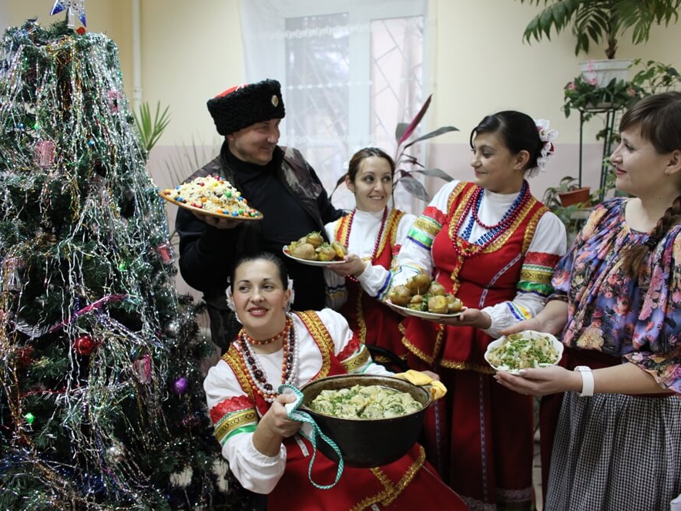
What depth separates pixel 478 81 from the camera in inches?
132

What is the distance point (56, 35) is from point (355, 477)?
1527 mm

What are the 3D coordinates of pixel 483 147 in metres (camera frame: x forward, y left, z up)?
(1.88, -0.48, 0.36)

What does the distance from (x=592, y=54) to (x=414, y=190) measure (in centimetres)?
124

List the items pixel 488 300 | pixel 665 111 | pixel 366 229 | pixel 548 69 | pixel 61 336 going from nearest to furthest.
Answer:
pixel 665 111 → pixel 61 336 → pixel 488 300 → pixel 366 229 → pixel 548 69

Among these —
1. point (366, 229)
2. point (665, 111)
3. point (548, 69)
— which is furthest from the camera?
point (548, 69)

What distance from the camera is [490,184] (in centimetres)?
191

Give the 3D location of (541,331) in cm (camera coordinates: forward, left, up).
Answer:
(172, -62, -23)

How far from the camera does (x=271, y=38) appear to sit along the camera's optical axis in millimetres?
3640

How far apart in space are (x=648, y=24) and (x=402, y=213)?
149 cm

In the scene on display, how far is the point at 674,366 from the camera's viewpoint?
1355mm

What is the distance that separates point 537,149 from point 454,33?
172cm

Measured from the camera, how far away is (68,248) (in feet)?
5.07

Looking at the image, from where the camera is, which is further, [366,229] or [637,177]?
[366,229]

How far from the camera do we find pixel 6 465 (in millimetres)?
1531

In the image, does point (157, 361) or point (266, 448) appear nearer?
point (266, 448)

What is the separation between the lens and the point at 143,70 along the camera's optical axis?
13.3ft

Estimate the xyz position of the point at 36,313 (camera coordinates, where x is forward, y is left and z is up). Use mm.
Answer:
(1585, 862, -164)

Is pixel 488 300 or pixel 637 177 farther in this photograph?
pixel 488 300

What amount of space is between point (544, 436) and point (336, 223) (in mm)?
1151

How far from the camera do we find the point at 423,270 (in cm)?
204

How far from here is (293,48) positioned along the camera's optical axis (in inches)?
143

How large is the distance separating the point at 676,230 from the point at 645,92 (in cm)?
174
